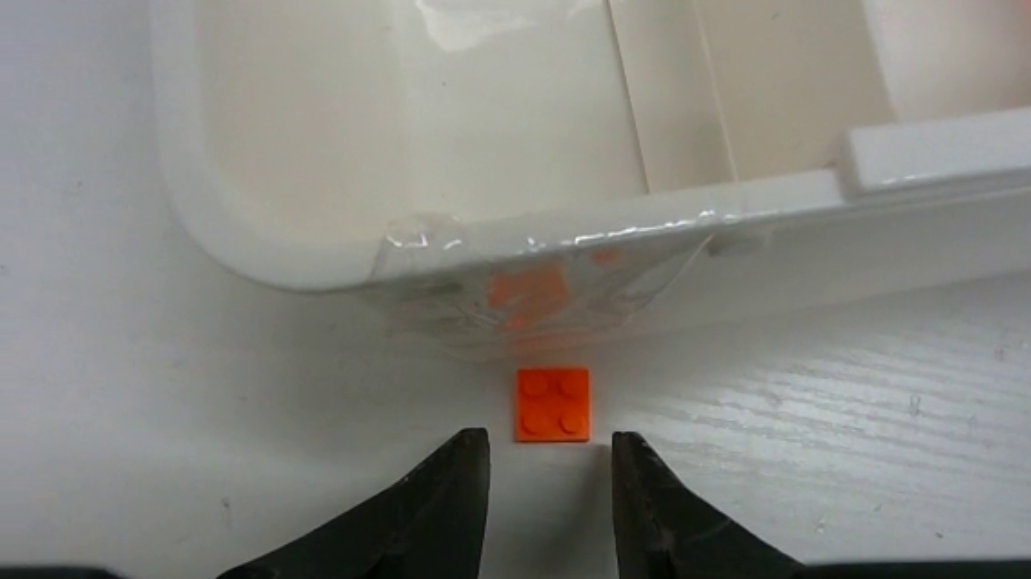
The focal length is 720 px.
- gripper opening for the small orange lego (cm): 1.6
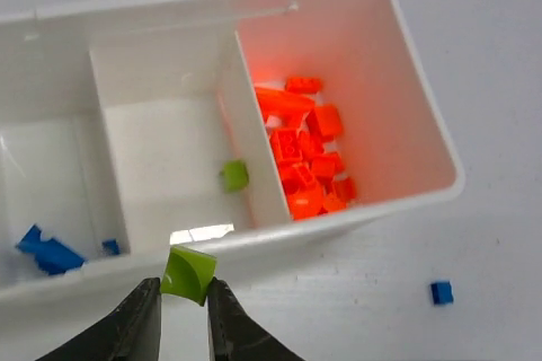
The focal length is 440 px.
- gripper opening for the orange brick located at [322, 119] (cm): 2.2
